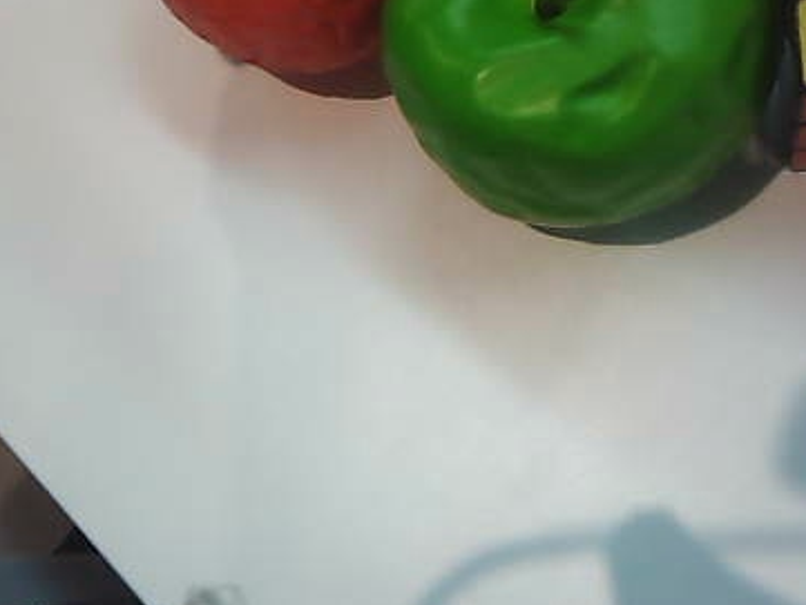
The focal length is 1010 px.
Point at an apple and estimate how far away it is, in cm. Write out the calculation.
Location: (583, 12)
Edges: (385, 30), (775, 30)
Span in the image = 775 - 385 = 390 px
Real span ≈ 7.3 cm
Distance from the camera = focal length * real span / span in the image = 1010 * 7.3 / 390 = 18.9 cm
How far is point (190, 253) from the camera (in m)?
0.291
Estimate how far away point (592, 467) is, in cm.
23.7
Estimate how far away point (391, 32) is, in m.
0.209
